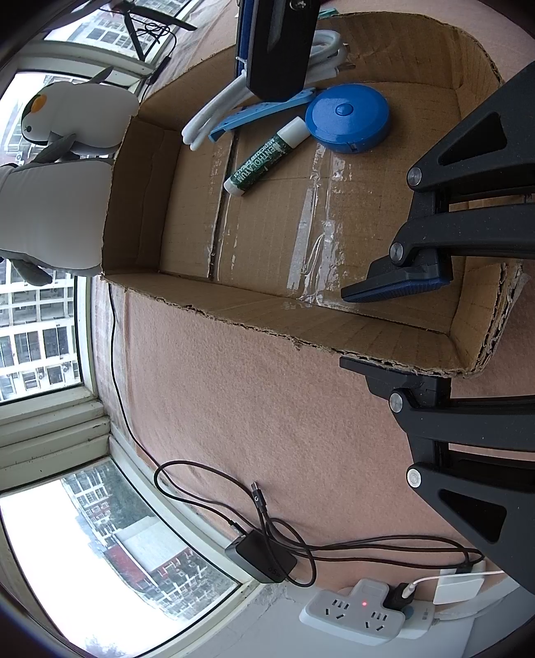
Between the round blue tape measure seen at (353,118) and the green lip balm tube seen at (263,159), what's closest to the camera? the round blue tape measure
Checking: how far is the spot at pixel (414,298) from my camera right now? ~0.115 m
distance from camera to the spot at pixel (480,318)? ~0.063 m
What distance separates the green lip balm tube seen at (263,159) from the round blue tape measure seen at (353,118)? ~0.063 m
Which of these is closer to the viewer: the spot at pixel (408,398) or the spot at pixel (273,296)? the spot at pixel (408,398)
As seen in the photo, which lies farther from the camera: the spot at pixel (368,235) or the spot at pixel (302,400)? the spot at pixel (302,400)
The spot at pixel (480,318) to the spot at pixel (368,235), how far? ~0.078 m
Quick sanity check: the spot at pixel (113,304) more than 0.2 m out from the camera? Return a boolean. true
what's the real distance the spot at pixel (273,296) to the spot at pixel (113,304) ~0.288 m
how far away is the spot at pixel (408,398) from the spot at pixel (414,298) ~0.063 m
